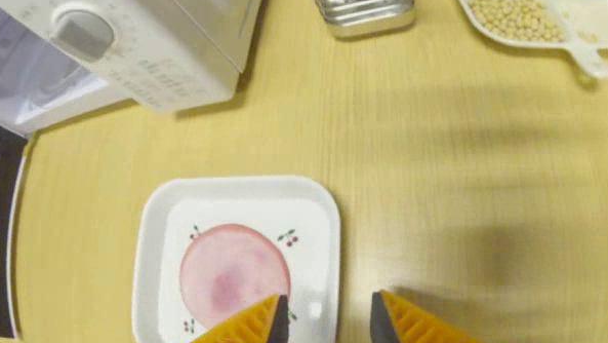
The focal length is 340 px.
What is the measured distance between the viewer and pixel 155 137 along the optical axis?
26.9 cm

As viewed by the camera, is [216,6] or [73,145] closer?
[216,6]

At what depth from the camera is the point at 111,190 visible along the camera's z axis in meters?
0.27

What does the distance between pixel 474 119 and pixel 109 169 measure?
0.32 m

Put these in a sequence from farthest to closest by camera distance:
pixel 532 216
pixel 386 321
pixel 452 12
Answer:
pixel 452 12 > pixel 532 216 > pixel 386 321

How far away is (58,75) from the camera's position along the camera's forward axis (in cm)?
31.7

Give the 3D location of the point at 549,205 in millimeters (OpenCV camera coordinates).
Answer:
(137, 22, 146)

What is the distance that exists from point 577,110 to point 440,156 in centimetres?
10.7

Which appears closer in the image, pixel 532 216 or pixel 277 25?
pixel 532 216

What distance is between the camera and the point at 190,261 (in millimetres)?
207

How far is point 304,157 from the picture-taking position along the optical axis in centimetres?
20.9

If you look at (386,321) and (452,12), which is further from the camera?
(452,12)

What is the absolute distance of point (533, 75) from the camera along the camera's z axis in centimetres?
17.3

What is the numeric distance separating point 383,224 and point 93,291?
0.27 meters

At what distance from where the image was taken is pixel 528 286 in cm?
13.6

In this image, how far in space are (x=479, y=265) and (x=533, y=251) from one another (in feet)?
0.11

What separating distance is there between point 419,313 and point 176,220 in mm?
179

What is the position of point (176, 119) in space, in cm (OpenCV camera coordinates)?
(-11.0, -5.1, 26.6)

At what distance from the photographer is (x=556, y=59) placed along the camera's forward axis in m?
0.17

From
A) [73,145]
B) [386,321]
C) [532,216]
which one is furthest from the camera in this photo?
[73,145]

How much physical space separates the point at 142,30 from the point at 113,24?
18 mm

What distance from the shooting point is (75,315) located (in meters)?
0.24

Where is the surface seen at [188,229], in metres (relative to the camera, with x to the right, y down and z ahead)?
(-0.082, 0.046, 0.219)
